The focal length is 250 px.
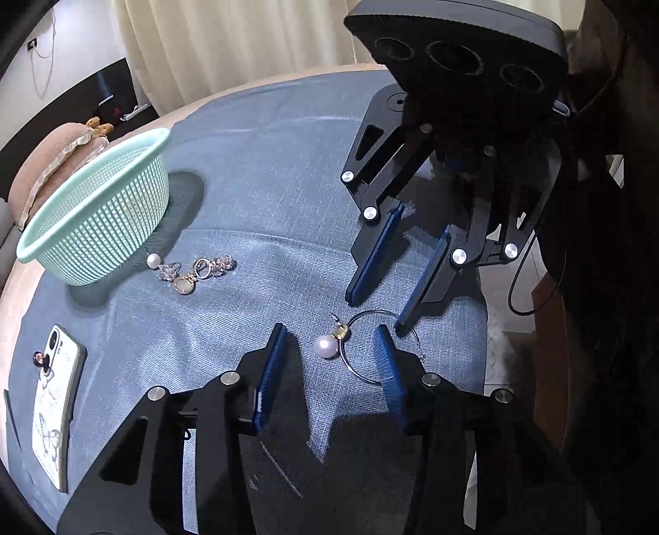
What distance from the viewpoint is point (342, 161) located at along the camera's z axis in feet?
0.65

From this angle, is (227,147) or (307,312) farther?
(227,147)

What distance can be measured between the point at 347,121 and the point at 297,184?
5.08 inches

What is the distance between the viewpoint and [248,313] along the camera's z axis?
124 mm

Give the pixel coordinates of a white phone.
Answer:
(54, 403)

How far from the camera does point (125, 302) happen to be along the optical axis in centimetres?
14.2

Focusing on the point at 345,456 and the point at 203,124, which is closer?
the point at 345,456

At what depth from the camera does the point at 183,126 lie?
39.5 cm

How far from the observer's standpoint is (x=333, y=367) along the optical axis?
10.5 centimetres

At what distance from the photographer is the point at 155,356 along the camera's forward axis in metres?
0.11

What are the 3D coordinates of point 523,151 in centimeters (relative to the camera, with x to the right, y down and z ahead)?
(9.4, -5.6, 8.6)

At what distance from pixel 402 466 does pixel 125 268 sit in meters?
0.24

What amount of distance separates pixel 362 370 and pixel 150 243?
0.20 m

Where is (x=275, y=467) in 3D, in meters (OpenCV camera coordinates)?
(-0.022, 0.084, 0.079)

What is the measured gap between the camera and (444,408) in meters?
0.06

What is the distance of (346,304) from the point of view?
0.12 metres

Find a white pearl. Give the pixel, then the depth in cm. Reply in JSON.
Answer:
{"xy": [326, 346], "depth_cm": 10.9}

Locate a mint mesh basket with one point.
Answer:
(102, 214)

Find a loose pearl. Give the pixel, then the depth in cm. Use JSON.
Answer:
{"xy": [154, 261], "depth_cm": 15.6}

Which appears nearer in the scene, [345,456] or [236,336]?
[345,456]

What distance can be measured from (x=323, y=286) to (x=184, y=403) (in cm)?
8.7

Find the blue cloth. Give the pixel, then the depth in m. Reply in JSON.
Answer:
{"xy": [268, 164], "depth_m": 0.219}
